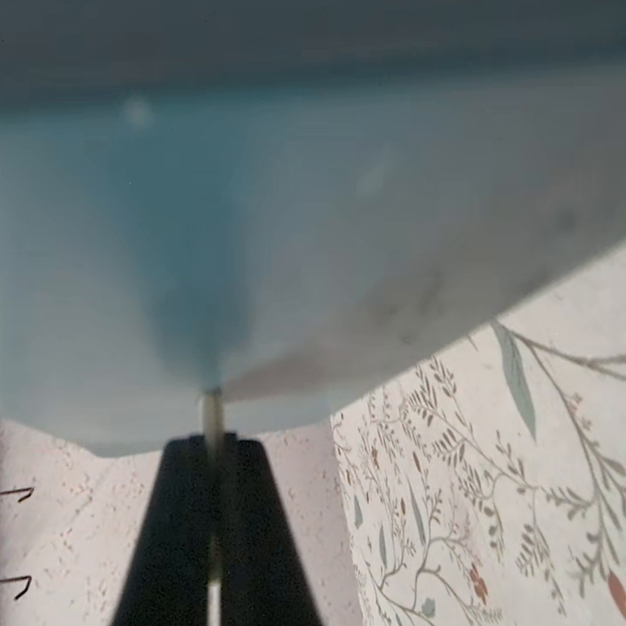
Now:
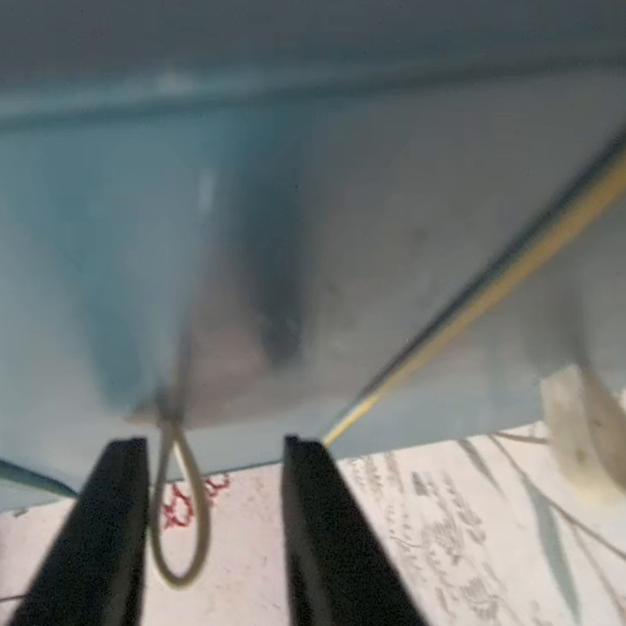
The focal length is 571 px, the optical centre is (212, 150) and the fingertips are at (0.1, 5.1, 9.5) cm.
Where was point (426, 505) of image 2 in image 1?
[406, 379]
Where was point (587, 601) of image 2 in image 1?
[541, 412]
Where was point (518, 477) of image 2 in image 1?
[489, 323]
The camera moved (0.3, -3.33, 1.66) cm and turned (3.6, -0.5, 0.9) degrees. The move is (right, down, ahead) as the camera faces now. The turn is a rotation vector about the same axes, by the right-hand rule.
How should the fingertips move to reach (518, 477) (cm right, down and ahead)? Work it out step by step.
Same point in image 1: (489, 323)
Lens distortion: small, but non-square pixels can throw off triangulation
Depth by eye ≈ 20.6 cm
Right of the camera ≈ 11.0 cm
Down from the camera ≈ 11.0 cm
Offset = (right, down, depth) − fingertips = (11.0, 11.0, 20.6) − (0.1, 5.1, 9.5) = (10.9, 5.9, 11.1) cm
If I closed now, would that point be between the fingertips? no
